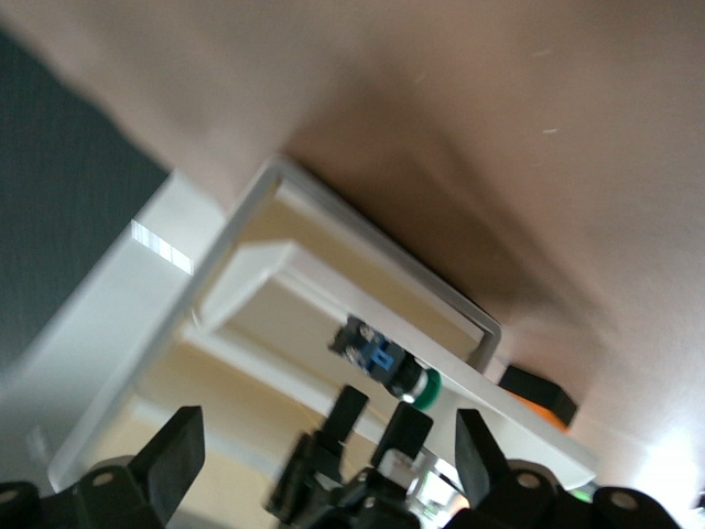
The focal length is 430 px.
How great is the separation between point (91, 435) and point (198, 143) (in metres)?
0.318

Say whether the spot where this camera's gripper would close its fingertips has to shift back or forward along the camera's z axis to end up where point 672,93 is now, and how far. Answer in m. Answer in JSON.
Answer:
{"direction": "back", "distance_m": 0.036}

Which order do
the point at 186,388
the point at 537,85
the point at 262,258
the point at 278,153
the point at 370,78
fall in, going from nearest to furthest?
the point at 537,85
the point at 370,78
the point at 262,258
the point at 186,388
the point at 278,153

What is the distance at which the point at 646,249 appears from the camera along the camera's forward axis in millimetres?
198

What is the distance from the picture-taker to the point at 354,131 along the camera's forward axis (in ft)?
0.853

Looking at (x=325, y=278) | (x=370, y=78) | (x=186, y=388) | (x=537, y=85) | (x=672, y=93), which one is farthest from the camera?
(x=186, y=388)

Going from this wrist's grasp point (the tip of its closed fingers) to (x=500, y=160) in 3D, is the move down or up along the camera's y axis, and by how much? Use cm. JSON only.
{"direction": "up", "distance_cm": 11.4}

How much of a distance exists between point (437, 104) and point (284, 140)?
17.1 cm

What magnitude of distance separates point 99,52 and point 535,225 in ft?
1.401

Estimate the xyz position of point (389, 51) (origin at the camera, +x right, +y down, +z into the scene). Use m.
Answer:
(0.014, -0.093, 0.181)

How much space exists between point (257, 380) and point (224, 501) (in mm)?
107

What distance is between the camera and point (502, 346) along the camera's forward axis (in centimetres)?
50.3

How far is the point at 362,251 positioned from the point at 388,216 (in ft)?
0.168

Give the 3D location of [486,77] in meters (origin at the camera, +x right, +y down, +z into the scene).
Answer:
(0.050, -0.074, 0.164)

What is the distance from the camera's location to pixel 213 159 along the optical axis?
19.84 inches

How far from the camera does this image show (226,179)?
21.91 inches

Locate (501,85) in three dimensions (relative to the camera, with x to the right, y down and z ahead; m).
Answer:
(0.056, -0.071, 0.163)

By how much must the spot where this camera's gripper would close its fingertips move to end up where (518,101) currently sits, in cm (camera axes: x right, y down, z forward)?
(7.4, -12.7, 0.1)

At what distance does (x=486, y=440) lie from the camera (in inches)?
4.91

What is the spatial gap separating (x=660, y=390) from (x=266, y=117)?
1.227ft

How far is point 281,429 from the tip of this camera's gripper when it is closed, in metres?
0.212

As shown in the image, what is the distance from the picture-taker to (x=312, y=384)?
362mm

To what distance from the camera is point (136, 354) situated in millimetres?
316

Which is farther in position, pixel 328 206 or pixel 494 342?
pixel 494 342

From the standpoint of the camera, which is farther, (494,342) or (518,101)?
(494,342)

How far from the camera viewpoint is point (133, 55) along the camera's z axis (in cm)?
36.1

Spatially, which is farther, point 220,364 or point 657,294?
point 220,364
